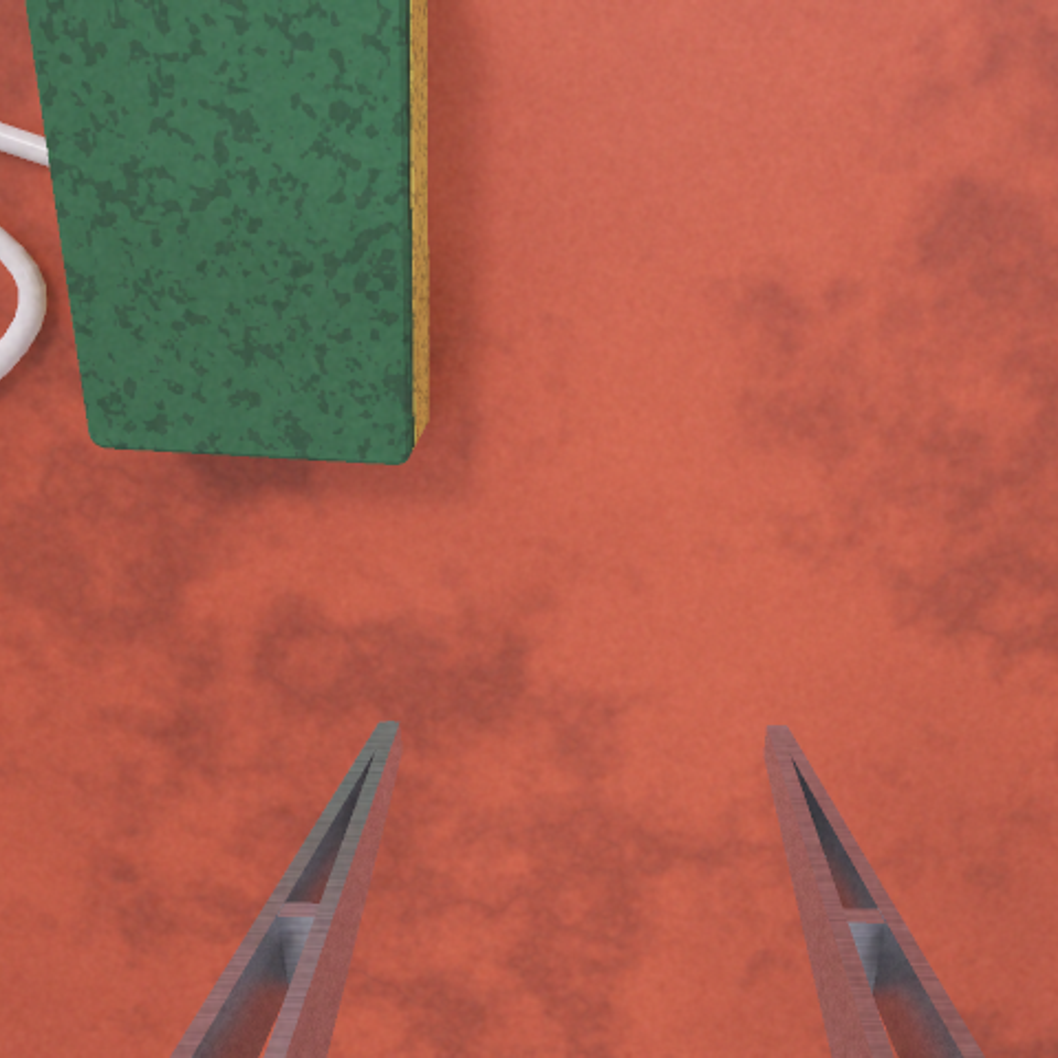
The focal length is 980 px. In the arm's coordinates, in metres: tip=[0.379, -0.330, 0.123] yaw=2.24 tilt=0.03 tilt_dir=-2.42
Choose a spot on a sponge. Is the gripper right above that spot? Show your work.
Sponge: pixel (243, 221)
Where the gripper would land: (587, 421)
Error right in the image ~ -0.066 m
Error up in the image ~ 0.049 m
Image right, in the arm's axes = (cos(yaw), sin(yaw)) = (cos(2.24), sin(2.24)) = (-0.620, 0.784)
Image up, in the arm's axes = (-sin(yaw), cos(yaw)) = (-0.784, -0.620)
Move = error right * image right + error up * image up = -0.066 * (-0.620, 0.784) + 0.049 * (-0.784, -0.620) = (0.003, -0.082) m
Target = tip + move = (0.379, -0.330) + (0.003, -0.082) = (0.382, -0.412) m
Distance to move = sqrt(0.003**2 + (-0.082)**2) = 0.082 m
Lined up (within 0.02 m)? 0.082 >= 0.02, so no
